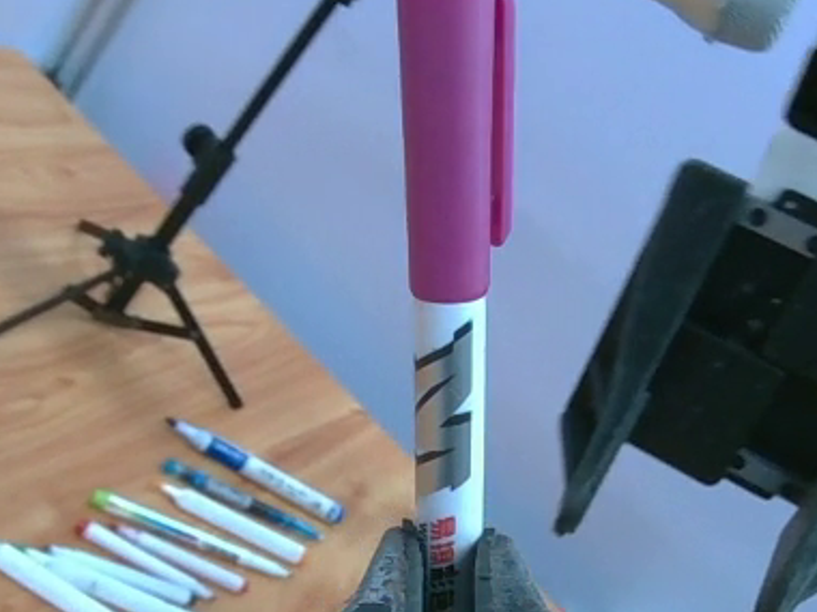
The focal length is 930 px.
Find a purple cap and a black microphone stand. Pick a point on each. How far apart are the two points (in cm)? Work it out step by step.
Purple cap: pixel (454, 5), depth ~ 10.8 cm
Black microphone stand: pixel (138, 254), depth ~ 60.0 cm
Difference across the image ~ 22.1 cm
Depth difference = 60.0 - 10.8 = 49.2 cm
Total distance = sqrt(difference across the image**2 + depth difference**2) = sqrt(22.1**2 + 49.2**2) = 53.9 cm
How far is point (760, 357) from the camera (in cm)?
30.8
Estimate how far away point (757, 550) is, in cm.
78.2
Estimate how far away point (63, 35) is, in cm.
84.8
